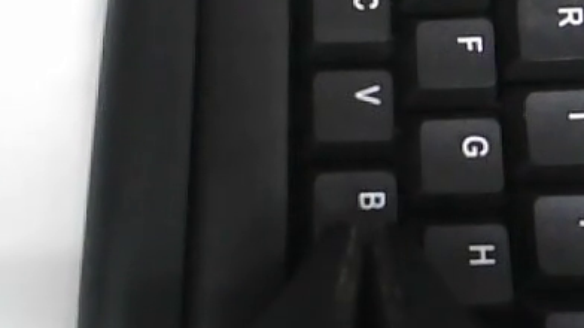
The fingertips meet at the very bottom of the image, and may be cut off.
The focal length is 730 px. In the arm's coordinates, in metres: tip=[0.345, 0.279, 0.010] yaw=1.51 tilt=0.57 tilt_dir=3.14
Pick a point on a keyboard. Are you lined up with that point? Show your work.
Keyboard: at (511, 21)
Going straight down, the gripper lands at: (365, 314)
Gap right in the picture ~ 0.026 m
Gap up in the picture ~ 0.052 m
Picture right, in the arm's axes = (cos(yaw), sin(yaw)) = (cos(1.51), sin(1.51)) = (0.061, 0.998)
Picture up, in the arm's axes = (-sin(yaw), cos(yaw)) = (-0.998, 0.061)
Move = gap right * picture right + gap up * picture up = 0.026 * (0.061, 0.998) + 0.052 * (-0.998, 0.061) = (-0.050, 0.029) m
Goal = tip + move = (0.345, 0.279) + (-0.050, 0.029) = (0.295, 0.308) m
Distance to move = sqrt((-0.050)**2 + 0.029**2) = 0.058 m
Lined up (within 0.02 m)? 0.058 >= 0.02, so no
